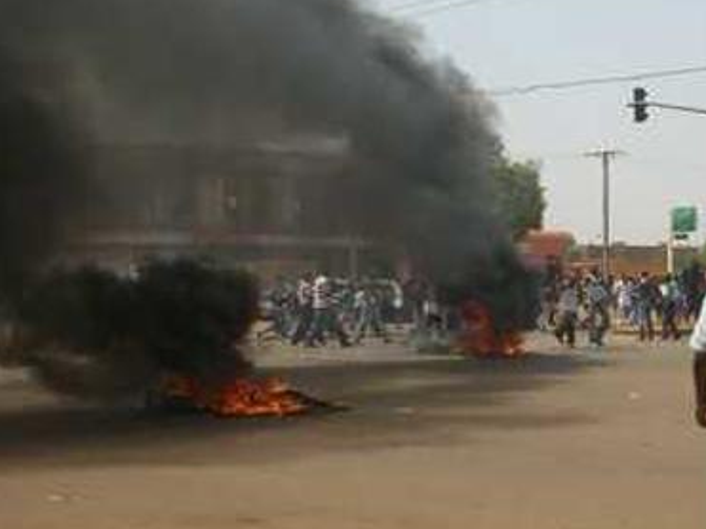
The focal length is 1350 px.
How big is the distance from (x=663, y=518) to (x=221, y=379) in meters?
7.11

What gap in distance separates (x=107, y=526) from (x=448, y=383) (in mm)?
10373

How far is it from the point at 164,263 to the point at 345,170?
7.49m

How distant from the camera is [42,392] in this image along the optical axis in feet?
54.1

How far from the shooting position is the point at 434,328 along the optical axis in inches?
977

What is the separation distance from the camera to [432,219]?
22619mm

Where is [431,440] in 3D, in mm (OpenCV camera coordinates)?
(669, 1507, 11552)

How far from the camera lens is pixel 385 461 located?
10.2 meters

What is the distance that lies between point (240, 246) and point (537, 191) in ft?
125

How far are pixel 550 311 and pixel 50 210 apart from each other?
1665 cm

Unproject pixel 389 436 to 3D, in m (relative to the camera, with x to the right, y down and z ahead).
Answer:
(0.32, 1.51, 11.88)

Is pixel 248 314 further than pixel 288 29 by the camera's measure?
No

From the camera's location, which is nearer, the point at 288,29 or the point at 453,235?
the point at 288,29

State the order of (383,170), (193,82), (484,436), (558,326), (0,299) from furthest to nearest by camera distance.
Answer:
(558,326) > (383,170) > (193,82) > (0,299) > (484,436)

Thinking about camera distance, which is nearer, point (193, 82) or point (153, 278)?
point (153, 278)

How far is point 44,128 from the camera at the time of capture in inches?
576

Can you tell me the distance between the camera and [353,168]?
869 inches

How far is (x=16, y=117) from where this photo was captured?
47.1ft

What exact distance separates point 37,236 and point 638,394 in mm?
6897

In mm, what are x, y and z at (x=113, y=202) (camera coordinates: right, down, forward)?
(-2839, -738, 16363)

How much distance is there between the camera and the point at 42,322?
1373cm

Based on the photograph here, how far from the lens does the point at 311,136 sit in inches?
802

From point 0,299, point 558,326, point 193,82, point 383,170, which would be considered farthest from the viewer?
point 558,326
